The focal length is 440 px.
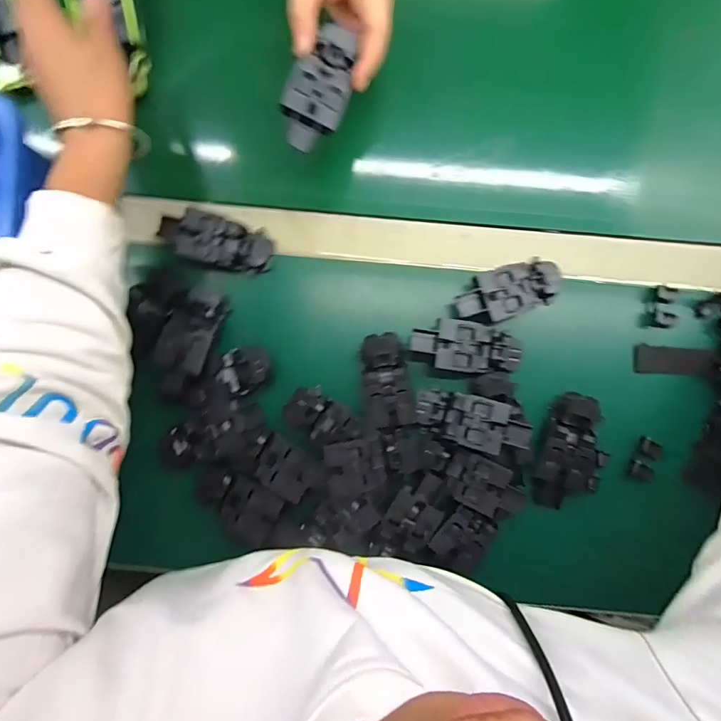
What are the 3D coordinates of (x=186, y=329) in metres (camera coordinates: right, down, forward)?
(-0.153, -0.028, 0.388)

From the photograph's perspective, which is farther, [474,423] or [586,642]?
[474,423]

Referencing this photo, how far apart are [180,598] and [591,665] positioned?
23.2 centimetres

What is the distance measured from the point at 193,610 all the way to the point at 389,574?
13.0 centimetres

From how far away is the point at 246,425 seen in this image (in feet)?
1.27

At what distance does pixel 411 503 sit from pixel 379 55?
0.37m

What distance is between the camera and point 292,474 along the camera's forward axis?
0.38 meters

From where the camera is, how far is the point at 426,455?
38.7 cm

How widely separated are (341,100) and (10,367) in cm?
29.6

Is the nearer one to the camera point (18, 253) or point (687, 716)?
point (687, 716)

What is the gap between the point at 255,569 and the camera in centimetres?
29.5

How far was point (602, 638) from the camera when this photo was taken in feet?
0.83

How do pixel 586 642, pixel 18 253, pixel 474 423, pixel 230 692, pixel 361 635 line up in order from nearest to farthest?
pixel 230 692
pixel 361 635
pixel 586 642
pixel 18 253
pixel 474 423

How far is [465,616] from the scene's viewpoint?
27.4 cm

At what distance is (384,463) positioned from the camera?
1.226 ft

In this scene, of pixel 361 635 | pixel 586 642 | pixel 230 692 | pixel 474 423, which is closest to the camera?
pixel 230 692

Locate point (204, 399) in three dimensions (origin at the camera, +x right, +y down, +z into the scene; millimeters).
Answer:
(-137, 35, 387)

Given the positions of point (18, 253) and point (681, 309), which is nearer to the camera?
point (18, 253)

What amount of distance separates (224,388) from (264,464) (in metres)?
0.07

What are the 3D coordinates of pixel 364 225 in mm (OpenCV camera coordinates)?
(4, -126, 407)

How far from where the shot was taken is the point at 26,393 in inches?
10.34

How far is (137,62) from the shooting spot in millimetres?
410

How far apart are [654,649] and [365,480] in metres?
0.21
